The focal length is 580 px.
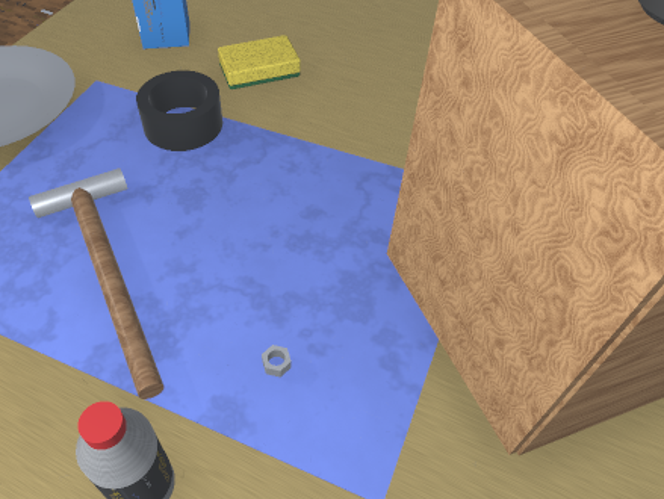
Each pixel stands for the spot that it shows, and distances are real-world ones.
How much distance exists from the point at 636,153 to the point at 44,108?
744 mm

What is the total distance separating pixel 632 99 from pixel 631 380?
23.7 centimetres

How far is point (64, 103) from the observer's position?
770 mm

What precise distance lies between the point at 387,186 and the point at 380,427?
310 millimetres

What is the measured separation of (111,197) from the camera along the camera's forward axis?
0.696 metres

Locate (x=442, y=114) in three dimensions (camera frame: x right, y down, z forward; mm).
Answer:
(86, -106, 473)

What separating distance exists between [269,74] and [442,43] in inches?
17.48

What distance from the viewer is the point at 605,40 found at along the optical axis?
0.357 meters

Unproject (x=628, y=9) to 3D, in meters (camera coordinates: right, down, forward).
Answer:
(0.180, -0.146, 0.379)

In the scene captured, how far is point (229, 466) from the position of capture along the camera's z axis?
50.2 centimetres

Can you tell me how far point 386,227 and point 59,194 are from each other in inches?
15.11

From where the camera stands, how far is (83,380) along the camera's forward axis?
0.545m

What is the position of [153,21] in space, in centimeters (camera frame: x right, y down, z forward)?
(-26.7, -34.0, 86.4)

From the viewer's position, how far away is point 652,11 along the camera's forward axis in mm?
365

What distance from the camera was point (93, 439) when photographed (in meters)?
0.374

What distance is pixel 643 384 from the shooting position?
49.1 centimetres

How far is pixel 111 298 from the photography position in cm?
57.6

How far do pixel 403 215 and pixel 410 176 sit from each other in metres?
0.052
